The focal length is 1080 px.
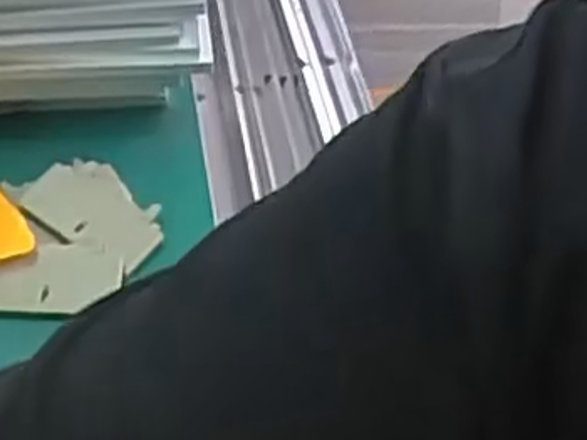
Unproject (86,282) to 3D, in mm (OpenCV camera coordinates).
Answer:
(-122, 37, 633)

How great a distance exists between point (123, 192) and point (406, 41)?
1.27m

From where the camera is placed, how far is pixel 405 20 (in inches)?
73.05

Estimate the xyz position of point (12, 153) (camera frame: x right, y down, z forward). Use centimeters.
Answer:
(-18.8, -4.5, 71.5)

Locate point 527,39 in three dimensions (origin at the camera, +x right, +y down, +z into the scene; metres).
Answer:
(0.052, -0.040, 0.247)

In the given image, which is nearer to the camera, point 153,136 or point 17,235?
point 17,235

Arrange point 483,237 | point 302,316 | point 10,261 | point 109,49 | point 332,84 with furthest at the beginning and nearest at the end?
point 332,84, point 109,49, point 10,261, point 302,316, point 483,237

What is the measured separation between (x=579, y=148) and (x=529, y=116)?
14 mm

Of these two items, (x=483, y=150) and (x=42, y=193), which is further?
(x=42, y=193)

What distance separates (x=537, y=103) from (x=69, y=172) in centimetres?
48.9

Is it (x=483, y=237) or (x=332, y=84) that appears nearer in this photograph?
(x=483, y=237)

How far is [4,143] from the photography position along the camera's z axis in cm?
72.8

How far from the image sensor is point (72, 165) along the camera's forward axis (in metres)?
0.69

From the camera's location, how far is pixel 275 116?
1.10 m

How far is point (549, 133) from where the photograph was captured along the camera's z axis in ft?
0.77

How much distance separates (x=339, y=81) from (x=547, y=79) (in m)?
0.84

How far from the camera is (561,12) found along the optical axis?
9.54 inches

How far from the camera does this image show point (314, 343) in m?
0.25

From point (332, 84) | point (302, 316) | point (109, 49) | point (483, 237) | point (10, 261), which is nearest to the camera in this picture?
point (483, 237)

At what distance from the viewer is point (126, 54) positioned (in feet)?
2.30

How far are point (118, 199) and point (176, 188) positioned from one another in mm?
43

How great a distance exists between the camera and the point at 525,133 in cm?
23.8

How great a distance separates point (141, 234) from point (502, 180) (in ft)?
1.46
